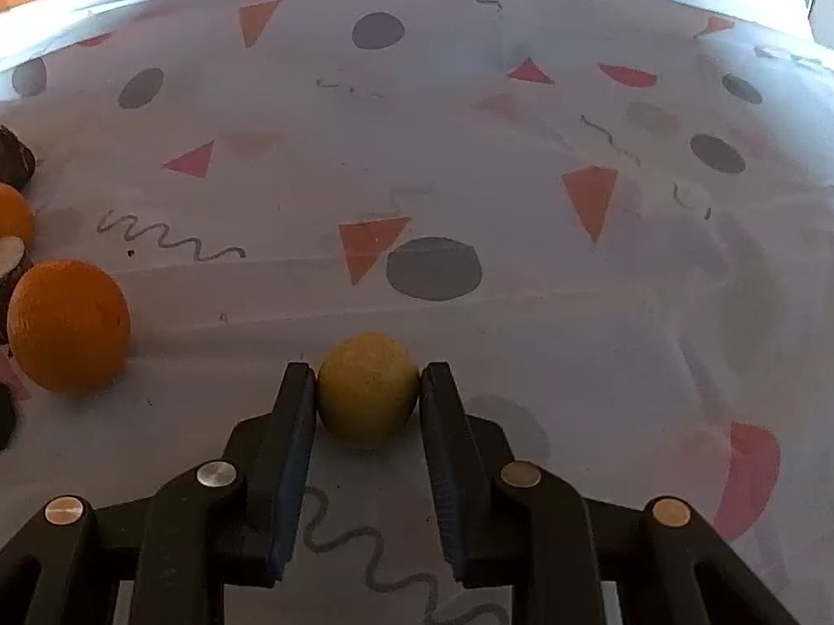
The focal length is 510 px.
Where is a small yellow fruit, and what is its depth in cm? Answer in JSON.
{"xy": [367, 389], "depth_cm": 11.1}
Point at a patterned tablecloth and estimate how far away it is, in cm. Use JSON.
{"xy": [626, 178], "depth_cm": 18.7}
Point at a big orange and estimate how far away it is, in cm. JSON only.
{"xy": [68, 324], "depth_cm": 11.7}
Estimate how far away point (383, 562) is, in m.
0.098
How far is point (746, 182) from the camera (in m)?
0.185
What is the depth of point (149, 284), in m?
0.162
